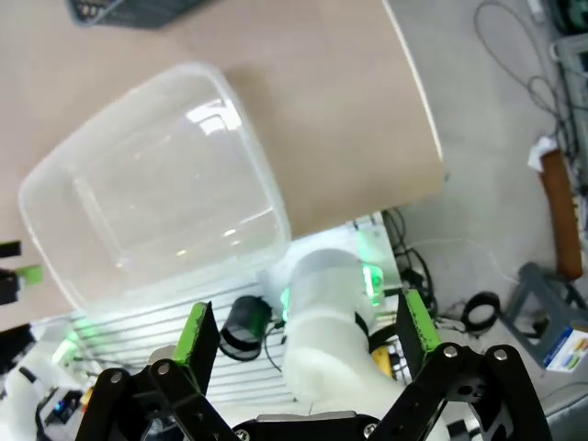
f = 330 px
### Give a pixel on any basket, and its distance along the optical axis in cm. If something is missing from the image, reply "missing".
<157, 184>, 40.8 cm

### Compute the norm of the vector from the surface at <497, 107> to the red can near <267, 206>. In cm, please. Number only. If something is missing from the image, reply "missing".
missing

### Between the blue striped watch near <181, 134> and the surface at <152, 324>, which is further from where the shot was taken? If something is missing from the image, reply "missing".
missing

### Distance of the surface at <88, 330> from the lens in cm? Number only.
73.6

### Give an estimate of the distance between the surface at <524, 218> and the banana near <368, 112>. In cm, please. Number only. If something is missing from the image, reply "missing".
missing

